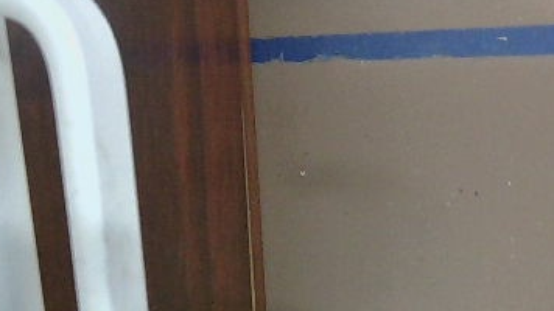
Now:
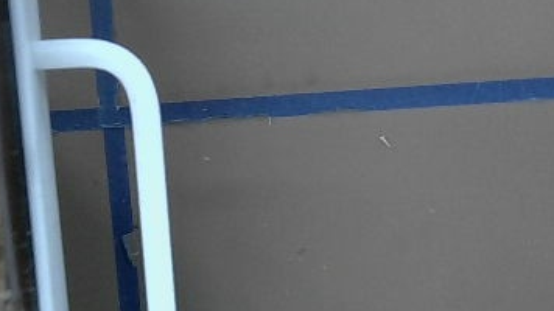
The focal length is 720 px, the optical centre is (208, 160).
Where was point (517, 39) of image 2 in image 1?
out of view
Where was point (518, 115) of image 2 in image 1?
out of view
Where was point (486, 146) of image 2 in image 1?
out of view
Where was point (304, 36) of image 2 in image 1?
out of view
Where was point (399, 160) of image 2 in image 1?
out of view
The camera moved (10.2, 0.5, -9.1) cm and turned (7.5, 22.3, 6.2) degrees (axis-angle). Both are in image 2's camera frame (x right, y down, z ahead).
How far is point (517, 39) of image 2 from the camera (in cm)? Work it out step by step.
Same point in image 1: out of view, so can't triangulate
Depth ≈ 33.9 cm
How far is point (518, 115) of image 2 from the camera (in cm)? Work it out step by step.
Same point in image 1: out of view, so can't triangulate
Depth ≈ 34.3 cm
